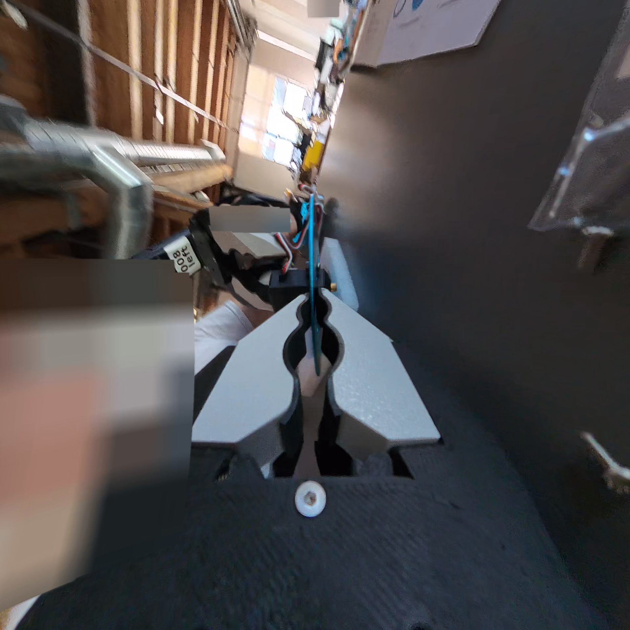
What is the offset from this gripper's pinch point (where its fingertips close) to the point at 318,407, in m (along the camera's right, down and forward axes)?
(0.004, 0.094, 0.078)

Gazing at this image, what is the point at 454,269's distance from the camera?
106 mm

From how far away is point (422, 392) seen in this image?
7.7 cm

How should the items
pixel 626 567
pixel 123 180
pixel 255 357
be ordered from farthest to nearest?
1. pixel 123 180
2. pixel 255 357
3. pixel 626 567

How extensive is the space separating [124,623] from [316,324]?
4.29 inches

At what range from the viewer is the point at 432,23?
17.0 centimetres

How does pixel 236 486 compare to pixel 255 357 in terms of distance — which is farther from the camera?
pixel 255 357

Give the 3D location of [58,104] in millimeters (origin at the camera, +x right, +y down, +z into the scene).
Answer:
(-2429, -1991, 2504)

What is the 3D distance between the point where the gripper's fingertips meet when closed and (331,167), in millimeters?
316

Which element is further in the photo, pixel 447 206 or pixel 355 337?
pixel 447 206

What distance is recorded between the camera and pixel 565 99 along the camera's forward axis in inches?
3.03

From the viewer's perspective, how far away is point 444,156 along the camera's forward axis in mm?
128

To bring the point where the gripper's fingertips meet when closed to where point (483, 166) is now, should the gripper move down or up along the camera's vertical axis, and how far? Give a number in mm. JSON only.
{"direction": "up", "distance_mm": 45}

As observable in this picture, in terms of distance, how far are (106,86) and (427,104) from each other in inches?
186.28

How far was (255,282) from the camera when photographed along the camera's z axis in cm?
25.7

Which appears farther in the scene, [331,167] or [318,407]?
[331,167]

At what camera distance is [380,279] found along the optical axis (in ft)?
0.549

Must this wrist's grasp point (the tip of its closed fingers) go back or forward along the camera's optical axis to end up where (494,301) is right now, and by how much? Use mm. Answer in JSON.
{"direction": "back", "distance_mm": 67}

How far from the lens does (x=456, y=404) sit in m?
0.073

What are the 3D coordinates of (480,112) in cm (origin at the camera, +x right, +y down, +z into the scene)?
(6.9, -8.5, 11.0)

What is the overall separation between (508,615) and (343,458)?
0.433 ft

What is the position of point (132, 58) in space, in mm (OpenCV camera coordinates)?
(-2168, -3054, 3144)

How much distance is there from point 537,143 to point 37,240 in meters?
3.591

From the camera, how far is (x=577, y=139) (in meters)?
0.071

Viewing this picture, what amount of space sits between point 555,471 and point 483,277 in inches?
2.28

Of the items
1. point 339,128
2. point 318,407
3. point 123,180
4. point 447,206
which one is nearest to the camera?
point 447,206

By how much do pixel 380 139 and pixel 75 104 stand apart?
3767 millimetres
